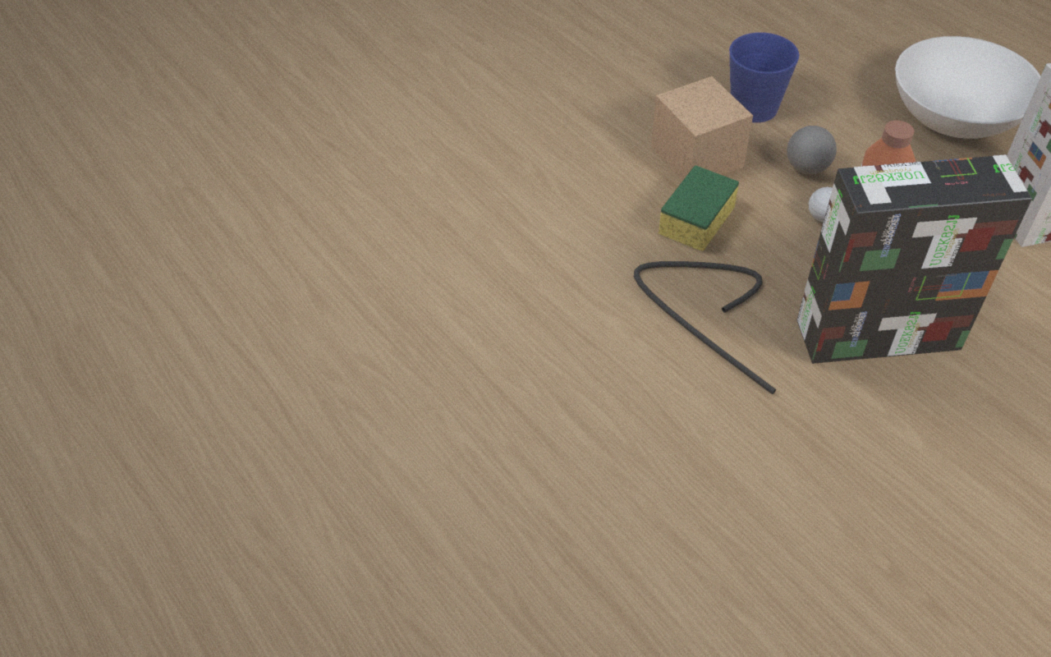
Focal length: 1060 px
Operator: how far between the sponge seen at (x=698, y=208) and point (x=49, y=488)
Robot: 72.0 cm
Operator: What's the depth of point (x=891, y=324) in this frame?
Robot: 104.1 cm
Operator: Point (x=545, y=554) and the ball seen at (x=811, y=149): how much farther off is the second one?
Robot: 27.8 cm
